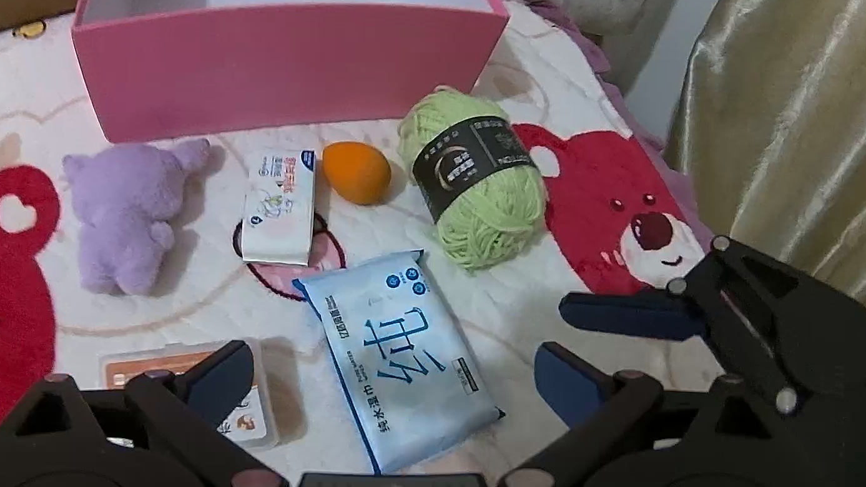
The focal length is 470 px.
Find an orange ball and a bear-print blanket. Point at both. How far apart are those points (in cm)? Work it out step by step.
Orange ball: at (355, 169), depth ≈ 30.1 cm
Bear-print blanket: at (5, 324), depth ≈ 21.4 cm
Offset in the image plane ≈ 24.1 cm
Depth offset = 30.1 − 21.4 = 8.7 cm
Distance = √(offset in the image plane² + depth offset²) = √(24.1² + 8.7²) = 25.6 cm
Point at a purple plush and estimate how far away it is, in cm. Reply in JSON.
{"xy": [127, 189], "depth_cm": 24.8}
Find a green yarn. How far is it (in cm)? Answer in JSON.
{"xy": [487, 226], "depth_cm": 27.7}
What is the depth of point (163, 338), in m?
0.245
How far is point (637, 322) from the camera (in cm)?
17.4
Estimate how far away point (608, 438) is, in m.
0.070
